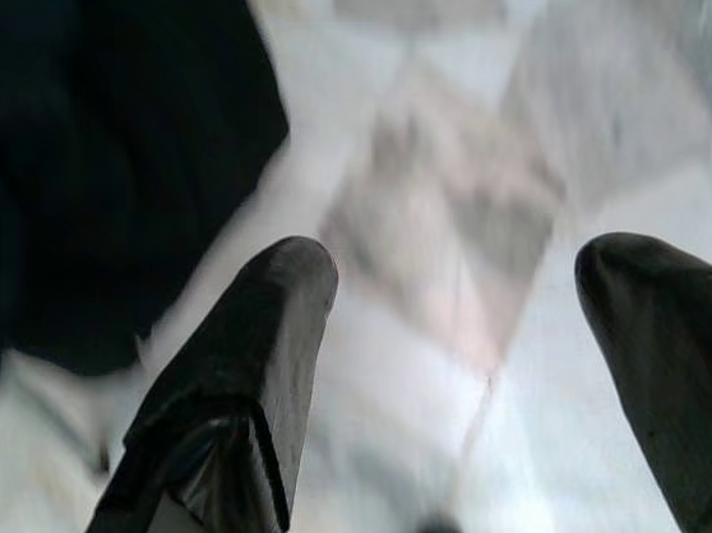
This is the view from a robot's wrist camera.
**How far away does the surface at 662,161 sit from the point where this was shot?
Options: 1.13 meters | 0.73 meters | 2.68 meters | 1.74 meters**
0.73 meters

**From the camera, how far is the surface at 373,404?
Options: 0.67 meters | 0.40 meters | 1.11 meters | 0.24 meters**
0.67 meters

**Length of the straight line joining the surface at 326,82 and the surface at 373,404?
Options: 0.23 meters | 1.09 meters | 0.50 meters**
0.50 meters

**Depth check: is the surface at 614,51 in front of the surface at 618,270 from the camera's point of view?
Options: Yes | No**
No

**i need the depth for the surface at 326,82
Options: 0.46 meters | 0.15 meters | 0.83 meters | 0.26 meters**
0.83 meters

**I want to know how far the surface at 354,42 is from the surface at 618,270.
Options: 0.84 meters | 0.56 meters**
0.84 meters

